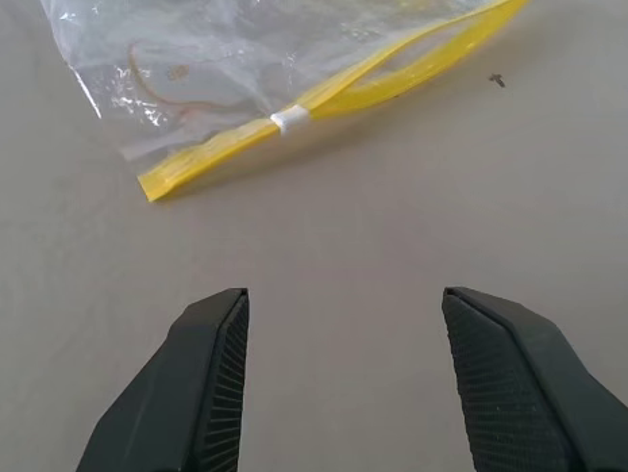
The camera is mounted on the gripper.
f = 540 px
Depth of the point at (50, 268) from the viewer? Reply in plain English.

Around 148 millimeters.

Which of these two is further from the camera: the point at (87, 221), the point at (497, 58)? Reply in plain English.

Farther: the point at (497, 58)

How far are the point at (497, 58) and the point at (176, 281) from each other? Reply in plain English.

~171 millimeters

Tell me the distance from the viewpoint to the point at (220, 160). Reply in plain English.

168 millimeters from the camera.

